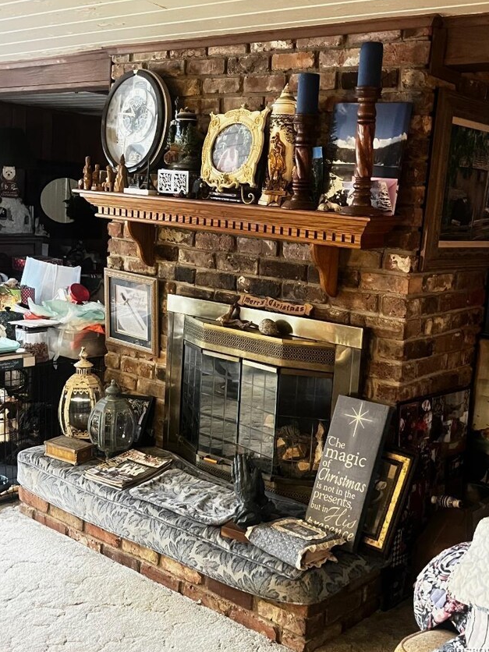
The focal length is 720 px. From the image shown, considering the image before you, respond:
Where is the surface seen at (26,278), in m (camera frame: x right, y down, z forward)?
(-1.70, -0.37, 5.62)

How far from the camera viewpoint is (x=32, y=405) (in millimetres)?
3739

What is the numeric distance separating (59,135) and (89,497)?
430 centimetres

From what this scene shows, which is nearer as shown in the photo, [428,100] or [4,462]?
[428,100]

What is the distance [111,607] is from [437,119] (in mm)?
2082

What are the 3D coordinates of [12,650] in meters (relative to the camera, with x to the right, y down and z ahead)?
(-0.75, 1.06, 2.35)

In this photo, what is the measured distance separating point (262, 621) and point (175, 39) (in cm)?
238

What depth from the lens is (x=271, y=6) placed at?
7.98 ft

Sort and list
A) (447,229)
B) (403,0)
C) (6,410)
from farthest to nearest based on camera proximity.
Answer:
(6,410)
(447,229)
(403,0)

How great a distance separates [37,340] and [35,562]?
51.1 inches

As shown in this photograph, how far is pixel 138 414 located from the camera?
3433mm

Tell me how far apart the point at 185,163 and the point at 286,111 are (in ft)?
1.78

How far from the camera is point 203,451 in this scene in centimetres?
324

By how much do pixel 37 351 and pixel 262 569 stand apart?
1.92m

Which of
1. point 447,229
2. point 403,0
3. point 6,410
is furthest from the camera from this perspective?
point 6,410

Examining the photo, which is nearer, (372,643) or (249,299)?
(372,643)

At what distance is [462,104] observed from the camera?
8.55ft

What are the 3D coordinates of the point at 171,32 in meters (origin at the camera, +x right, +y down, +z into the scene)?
(-0.30, -1.21, 2.98)

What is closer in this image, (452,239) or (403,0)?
(403,0)

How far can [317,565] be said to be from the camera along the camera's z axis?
2.43 m

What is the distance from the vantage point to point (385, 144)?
8.27ft

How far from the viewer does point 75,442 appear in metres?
3.30

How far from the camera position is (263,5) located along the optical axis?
2.43 meters
